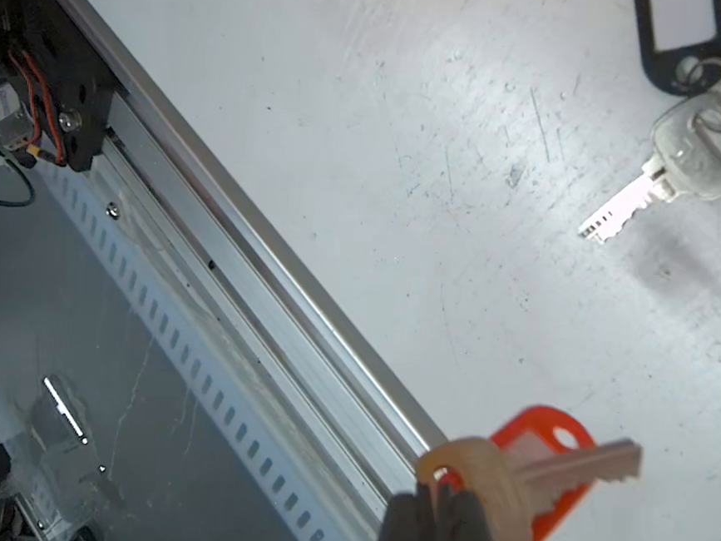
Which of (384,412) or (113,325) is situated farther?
(113,325)

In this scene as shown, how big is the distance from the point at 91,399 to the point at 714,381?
43.6cm

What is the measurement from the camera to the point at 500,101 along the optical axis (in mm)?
168

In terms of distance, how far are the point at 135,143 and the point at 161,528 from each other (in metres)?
0.28

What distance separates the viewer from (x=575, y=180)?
16.0cm

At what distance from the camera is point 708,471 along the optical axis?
0.536ft

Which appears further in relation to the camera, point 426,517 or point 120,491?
point 120,491

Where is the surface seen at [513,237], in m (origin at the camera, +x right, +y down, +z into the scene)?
(0.052, -0.011, 0.182)

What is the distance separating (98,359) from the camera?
43.3 cm

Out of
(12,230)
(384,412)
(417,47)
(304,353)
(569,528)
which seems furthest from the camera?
(12,230)

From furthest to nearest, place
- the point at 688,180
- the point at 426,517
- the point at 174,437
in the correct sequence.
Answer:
the point at 174,437
the point at 688,180
the point at 426,517

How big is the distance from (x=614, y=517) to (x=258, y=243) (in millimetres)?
184

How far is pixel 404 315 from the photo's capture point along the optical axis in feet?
0.75

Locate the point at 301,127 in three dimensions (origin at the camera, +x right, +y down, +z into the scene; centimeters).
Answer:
(-2.3, -5.6, 23.2)

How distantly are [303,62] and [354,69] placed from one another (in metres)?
0.03

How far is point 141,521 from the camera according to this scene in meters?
0.48

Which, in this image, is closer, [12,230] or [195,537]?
[195,537]

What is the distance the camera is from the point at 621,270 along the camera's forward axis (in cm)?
16.1

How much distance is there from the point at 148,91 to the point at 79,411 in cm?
28.7

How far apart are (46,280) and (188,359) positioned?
0.550ft

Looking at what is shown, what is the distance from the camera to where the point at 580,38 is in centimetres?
14.5

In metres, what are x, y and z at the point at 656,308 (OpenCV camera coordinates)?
(0.089, 0.010, 0.157)

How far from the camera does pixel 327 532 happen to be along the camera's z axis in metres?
0.31
